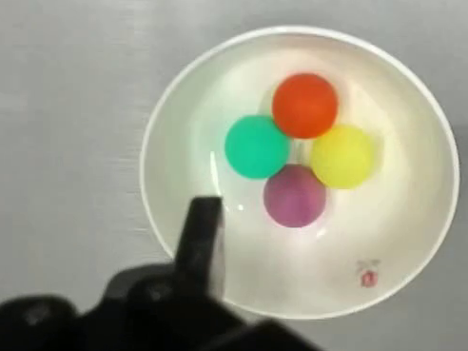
Input: What's the actual width across the green ball at column 257, row 147?
Output: 3.7 cm
Input: How wide should I open the fingers to get around the yellow ball at column 342, row 157?
Output: 4.2 cm
Input: How wide must the gripper open to fit around the purple ball at column 295, row 196?
Output: 3.7 cm
Input: In the real world, how wide is the red ball at column 305, row 106?
Output: 3.9 cm
